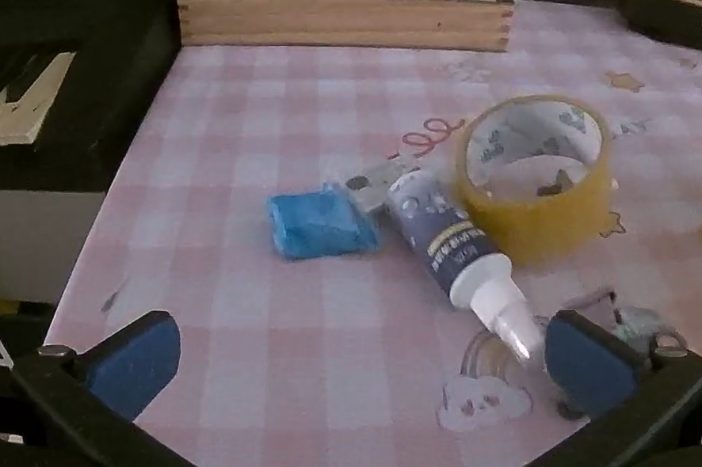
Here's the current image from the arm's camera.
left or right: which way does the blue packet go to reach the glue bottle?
right
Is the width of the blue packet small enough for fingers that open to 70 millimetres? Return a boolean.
true
